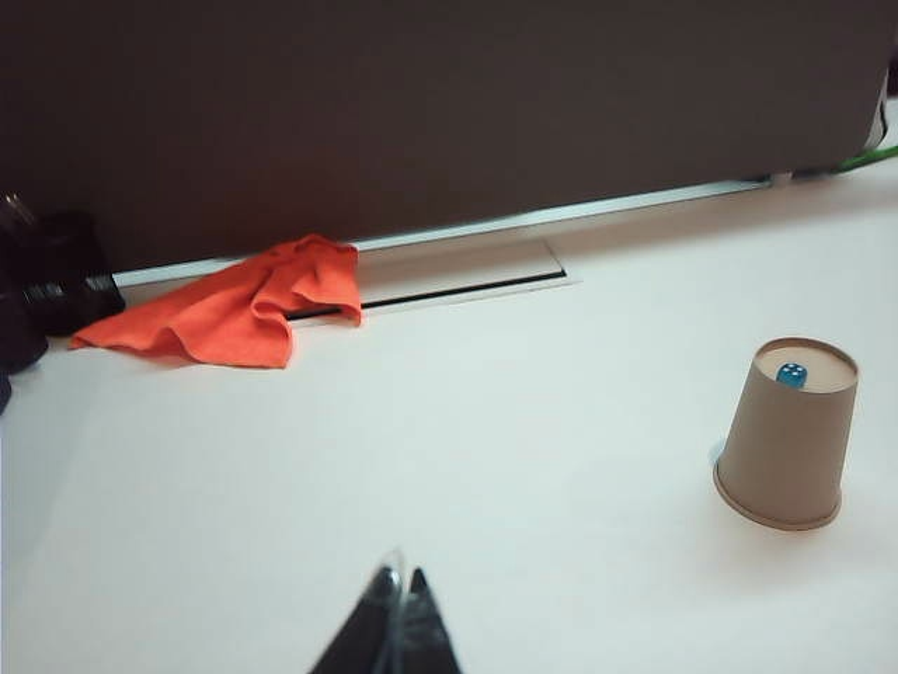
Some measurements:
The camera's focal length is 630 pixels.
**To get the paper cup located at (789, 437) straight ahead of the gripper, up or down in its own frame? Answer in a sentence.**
Move the gripper down.

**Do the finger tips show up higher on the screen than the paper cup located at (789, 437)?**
No.

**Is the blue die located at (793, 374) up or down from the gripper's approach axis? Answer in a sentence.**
Move the gripper down.

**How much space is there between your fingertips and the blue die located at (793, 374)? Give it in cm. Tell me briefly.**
30.6 centimetres.

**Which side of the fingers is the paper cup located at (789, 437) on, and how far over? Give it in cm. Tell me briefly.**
18.6 centimetres to the right.

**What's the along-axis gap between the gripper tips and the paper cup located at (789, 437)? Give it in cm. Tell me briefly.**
Looks like 21.7 centimetres.

